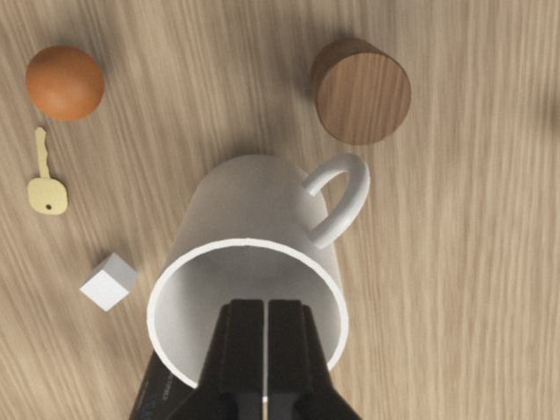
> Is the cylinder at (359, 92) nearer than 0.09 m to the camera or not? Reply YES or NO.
NO
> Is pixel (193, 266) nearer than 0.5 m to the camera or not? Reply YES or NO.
YES
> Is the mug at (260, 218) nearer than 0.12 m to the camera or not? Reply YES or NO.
NO
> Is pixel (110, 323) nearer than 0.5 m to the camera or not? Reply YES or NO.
YES
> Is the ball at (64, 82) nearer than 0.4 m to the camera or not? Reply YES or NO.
YES
